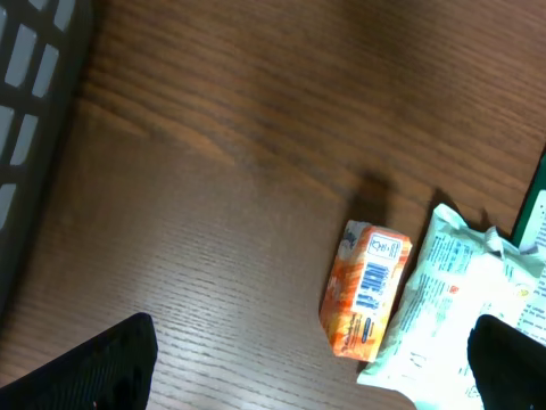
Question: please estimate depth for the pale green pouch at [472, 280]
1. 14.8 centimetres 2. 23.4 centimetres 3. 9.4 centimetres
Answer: 2

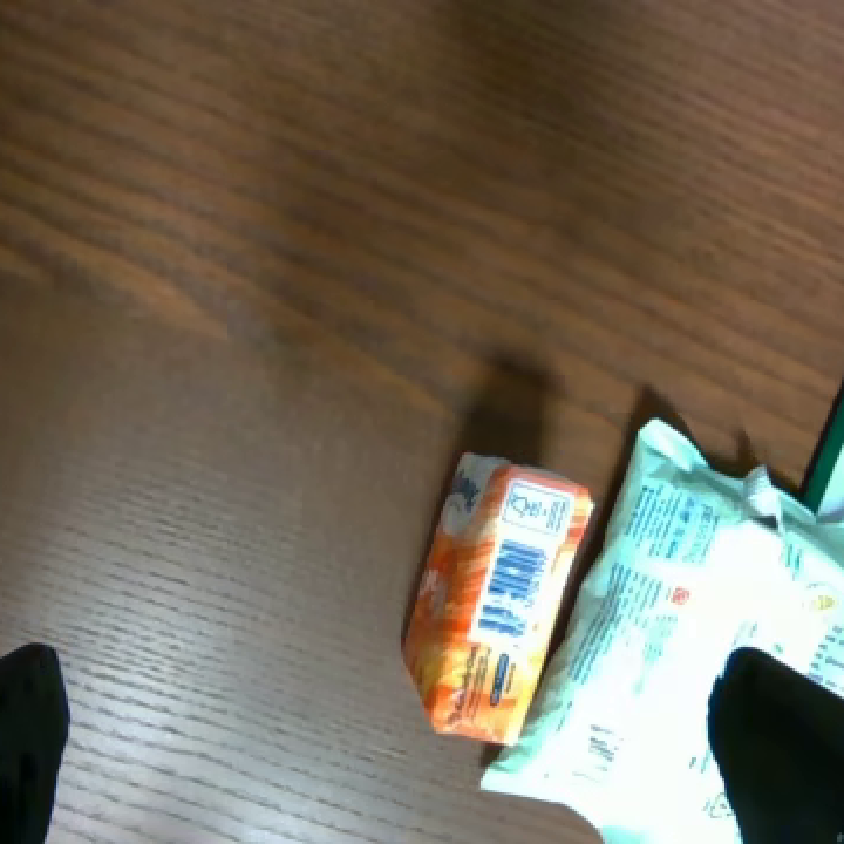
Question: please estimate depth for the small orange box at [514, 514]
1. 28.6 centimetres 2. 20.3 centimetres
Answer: 2

